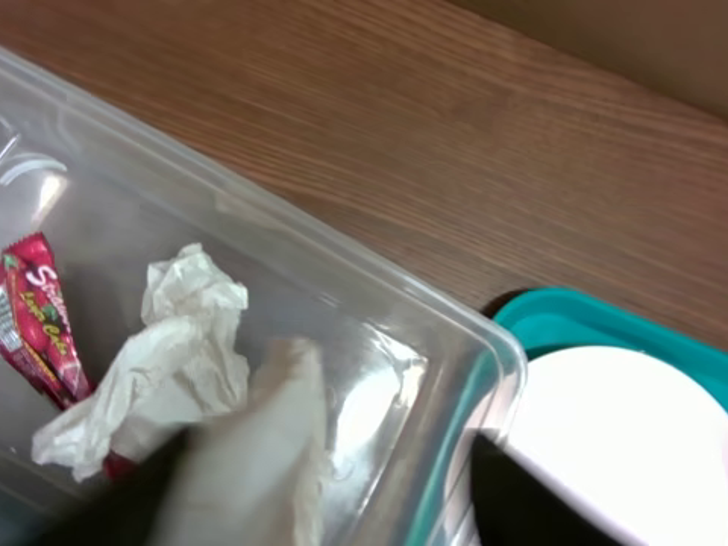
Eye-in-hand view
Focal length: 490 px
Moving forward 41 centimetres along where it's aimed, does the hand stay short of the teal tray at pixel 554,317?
No
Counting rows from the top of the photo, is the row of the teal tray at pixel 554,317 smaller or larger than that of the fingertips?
Smaller
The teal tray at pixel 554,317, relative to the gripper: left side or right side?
Right
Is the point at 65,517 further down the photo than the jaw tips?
Yes
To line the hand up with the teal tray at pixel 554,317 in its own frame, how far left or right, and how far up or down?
13.8 centimetres to the right, 8.9 centimetres down
